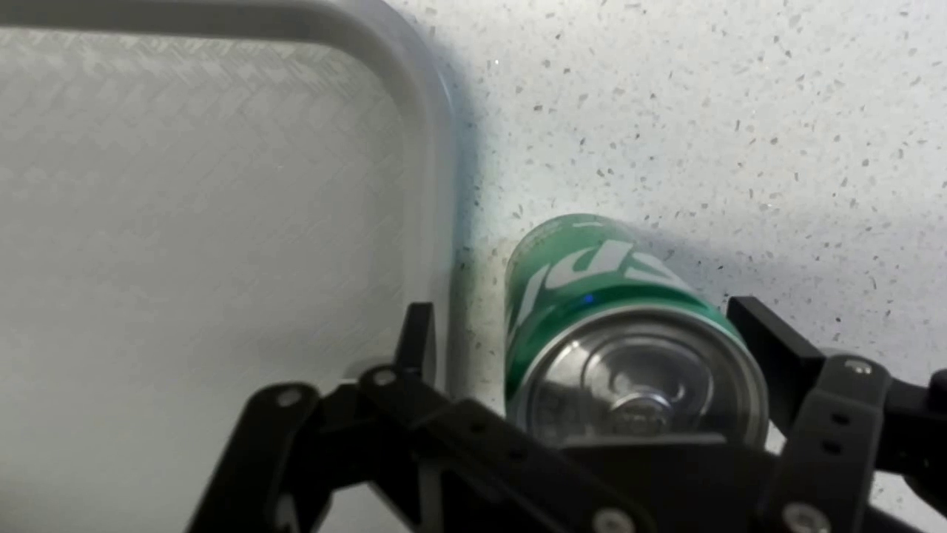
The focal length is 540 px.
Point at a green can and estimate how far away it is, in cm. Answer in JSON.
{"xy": [632, 367], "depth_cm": 11.9}
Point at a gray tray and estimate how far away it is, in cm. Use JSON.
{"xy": [228, 169], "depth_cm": 20.9}
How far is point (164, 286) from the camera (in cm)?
22.2
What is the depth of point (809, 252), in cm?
20.9
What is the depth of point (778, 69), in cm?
19.3
